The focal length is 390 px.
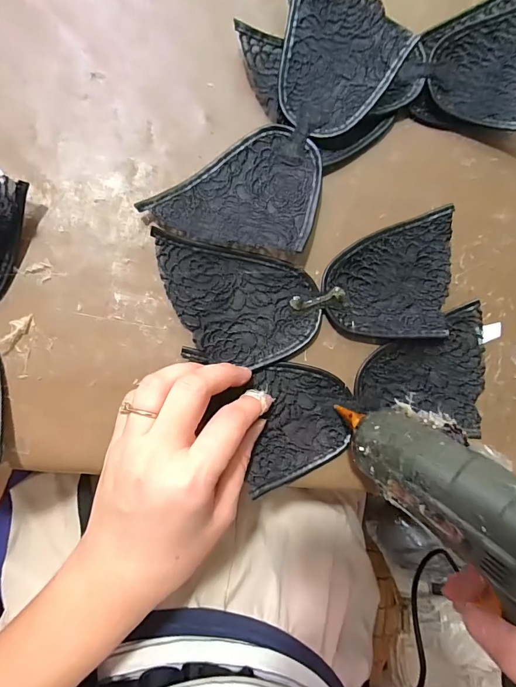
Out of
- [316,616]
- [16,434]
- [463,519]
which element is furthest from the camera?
[316,616]

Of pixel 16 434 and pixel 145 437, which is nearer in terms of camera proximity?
pixel 145 437

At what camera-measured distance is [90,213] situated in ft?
0.824

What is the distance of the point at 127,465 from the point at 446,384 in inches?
8.64

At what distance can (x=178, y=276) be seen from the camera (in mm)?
250

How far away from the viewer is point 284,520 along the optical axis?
39.6 centimetres

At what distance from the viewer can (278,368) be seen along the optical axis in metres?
0.265

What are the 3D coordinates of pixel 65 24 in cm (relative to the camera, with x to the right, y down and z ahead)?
(-12.5, -20.7, 25.2)

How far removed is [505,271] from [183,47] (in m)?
0.282

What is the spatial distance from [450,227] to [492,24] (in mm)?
146

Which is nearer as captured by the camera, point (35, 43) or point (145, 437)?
point (145, 437)

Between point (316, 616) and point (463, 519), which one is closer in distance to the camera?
point (463, 519)

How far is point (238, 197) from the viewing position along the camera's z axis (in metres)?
0.263

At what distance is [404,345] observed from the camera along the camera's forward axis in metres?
0.279

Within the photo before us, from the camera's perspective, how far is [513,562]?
16.5 cm

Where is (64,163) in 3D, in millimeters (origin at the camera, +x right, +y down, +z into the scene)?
(-124, -115, 248)

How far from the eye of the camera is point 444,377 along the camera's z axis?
0.279 metres

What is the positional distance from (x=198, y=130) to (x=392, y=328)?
191 millimetres

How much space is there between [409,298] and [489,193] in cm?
10.8

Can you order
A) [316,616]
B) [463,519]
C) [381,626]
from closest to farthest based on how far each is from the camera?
[463,519] → [316,616] → [381,626]

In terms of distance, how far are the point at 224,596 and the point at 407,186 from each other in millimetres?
367

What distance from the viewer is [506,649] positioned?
185 millimetres

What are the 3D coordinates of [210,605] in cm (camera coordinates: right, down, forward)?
(-4.0, 22.2, 32.8)
